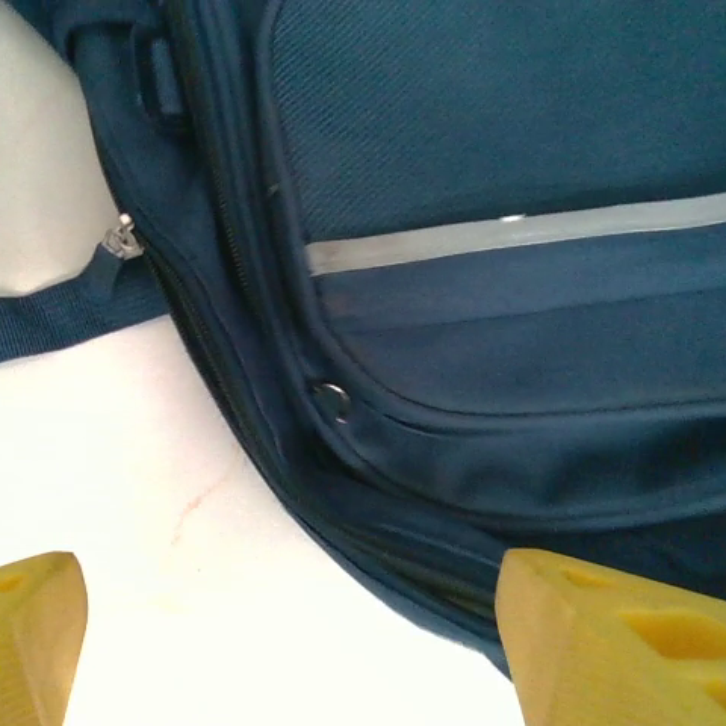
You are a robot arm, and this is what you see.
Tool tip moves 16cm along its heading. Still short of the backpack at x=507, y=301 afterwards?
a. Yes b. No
b
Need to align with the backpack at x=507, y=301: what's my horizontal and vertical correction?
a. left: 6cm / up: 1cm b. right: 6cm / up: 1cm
b
